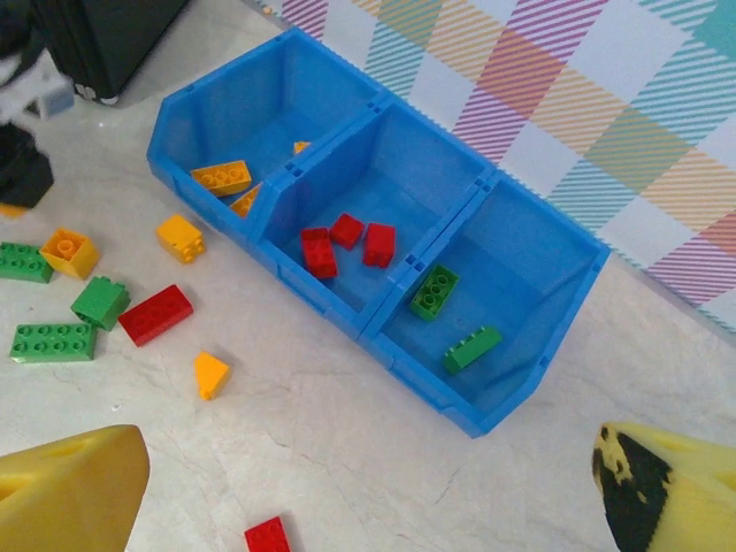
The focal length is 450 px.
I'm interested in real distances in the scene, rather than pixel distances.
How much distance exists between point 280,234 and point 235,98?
7.17 inches

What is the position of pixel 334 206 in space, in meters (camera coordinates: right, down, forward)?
(-0.036, -0.090, 0.573)

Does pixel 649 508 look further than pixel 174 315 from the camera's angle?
No

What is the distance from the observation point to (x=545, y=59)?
549 mm

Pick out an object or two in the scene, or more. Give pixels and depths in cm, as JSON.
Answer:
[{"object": "blue tray", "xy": [346, 316], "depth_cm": 45.1}]

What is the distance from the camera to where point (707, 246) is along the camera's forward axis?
579mm

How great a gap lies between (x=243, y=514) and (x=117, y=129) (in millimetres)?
477

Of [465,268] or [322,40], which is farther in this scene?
[322,40]

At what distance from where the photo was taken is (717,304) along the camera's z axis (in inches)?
24.55

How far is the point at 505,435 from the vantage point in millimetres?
484

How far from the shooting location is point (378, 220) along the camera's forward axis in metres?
0.58

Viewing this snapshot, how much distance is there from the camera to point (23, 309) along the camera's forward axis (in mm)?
444

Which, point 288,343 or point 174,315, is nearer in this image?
point 174,315

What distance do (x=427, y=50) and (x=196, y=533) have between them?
2.106 feet

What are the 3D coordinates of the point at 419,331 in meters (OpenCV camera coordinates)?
(0.064, 0.062, 0.516)

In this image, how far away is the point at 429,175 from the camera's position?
56.6 centimetres

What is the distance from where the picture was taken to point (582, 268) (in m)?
0.49

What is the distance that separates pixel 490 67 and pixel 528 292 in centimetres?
30.3
